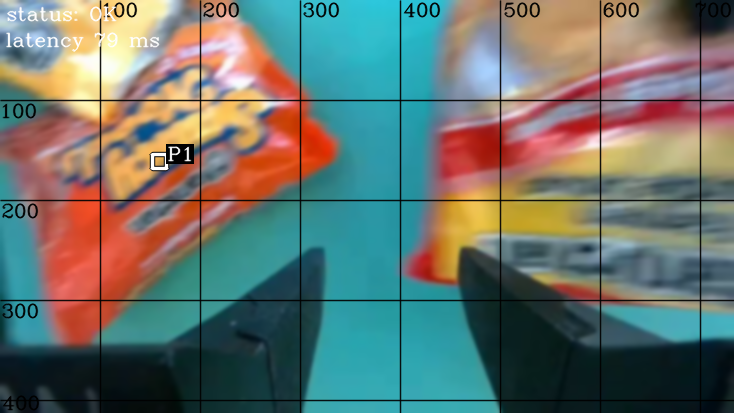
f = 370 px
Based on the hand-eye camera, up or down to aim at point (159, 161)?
Go up to aim at point (159, 161).

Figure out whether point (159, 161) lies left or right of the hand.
Left.

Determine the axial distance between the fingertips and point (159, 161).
Point (159, 161): 4.7 cm.

